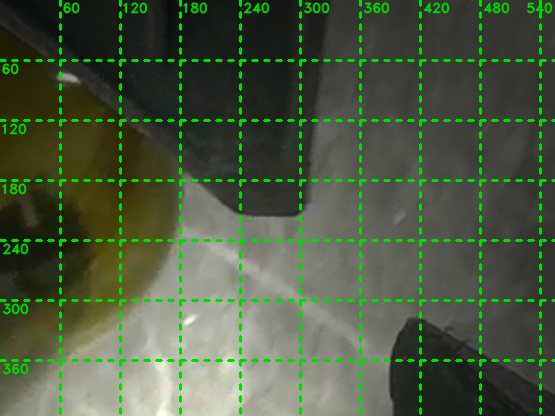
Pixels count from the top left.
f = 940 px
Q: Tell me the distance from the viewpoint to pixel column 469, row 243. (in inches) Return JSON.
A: {"result_in": 13.8}
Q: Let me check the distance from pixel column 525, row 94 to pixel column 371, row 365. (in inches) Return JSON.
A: {"result_in": 4.5}
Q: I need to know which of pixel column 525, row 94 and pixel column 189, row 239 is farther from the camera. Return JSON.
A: {"result": "pixel column 189, row 239"}
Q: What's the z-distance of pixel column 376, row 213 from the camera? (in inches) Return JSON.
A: {"result_in": 14.9}
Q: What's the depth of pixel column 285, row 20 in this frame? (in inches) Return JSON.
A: {"result_in": 5.1}
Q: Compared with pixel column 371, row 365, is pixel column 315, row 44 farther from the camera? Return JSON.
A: {"result": false}
